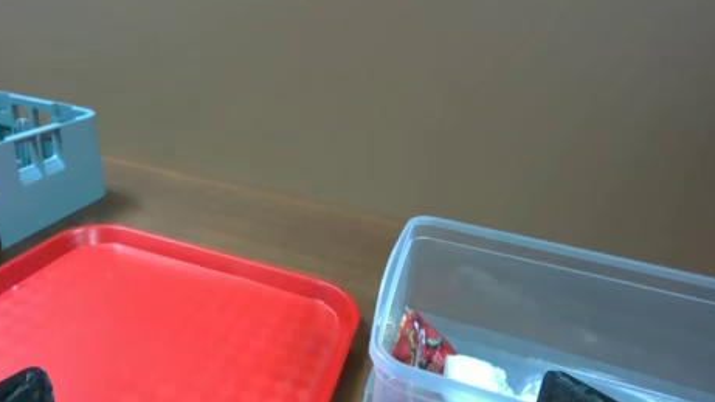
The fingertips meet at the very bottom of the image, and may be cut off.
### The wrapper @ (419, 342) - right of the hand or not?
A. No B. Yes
B

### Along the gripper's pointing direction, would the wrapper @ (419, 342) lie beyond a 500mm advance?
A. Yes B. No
B

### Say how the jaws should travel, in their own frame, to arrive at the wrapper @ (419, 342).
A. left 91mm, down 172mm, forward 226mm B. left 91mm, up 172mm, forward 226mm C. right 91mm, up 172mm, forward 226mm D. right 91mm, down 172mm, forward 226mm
D

